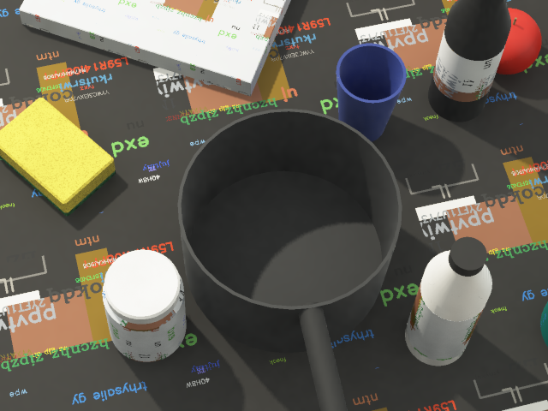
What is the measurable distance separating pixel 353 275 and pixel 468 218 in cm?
13.3

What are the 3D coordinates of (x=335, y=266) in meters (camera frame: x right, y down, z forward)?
(0.059, 0.059, 1.281)

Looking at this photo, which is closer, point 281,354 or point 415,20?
point 281,354

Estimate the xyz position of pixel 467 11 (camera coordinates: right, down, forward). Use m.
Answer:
(0.178, -0.178, 1.223)

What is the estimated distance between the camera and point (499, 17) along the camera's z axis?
4.008 ft

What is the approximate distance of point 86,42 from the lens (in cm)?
138.5

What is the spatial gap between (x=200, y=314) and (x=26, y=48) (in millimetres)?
351

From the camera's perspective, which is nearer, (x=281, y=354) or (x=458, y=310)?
(x=458, y=310)

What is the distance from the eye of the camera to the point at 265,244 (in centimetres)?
128.9

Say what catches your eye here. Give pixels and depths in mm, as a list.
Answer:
- jar (145,306): 1146 mm
- cup (369,82): 1334 mm

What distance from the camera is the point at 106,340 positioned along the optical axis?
4.082 ft

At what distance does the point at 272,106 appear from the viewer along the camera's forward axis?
53.71 inches

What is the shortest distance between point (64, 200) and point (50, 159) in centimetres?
4.7

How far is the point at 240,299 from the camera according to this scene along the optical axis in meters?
1.15

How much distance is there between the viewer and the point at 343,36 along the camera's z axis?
4.612 feet

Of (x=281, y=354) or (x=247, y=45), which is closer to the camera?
(x=281, y=354)

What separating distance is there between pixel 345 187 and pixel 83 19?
1.064 ft

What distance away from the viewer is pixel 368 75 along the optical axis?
132.5 cm
